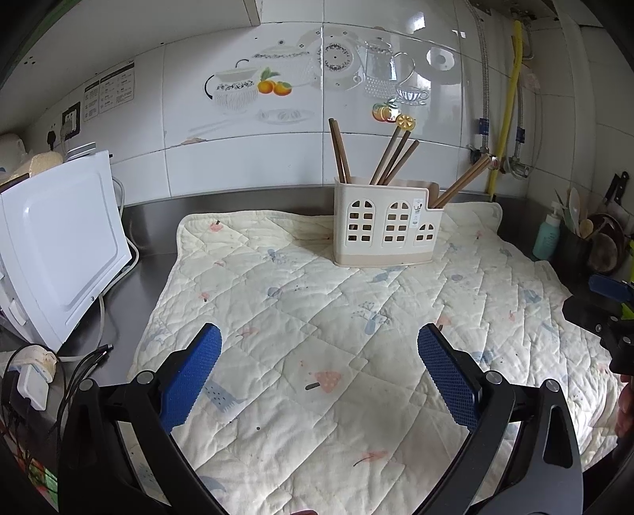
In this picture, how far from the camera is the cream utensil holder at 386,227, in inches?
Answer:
The camera is 15.3in from the cream utensil holder at 386,227.
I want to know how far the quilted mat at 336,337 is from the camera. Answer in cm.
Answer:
Close to 27.5cm.
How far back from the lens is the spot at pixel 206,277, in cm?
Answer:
Somewhere near 38.2cm.
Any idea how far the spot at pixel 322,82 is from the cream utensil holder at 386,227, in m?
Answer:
My estimate is 0.306m.
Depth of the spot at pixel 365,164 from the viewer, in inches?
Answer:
Looks like 18.8in.
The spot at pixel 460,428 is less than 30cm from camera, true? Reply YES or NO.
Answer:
YES.
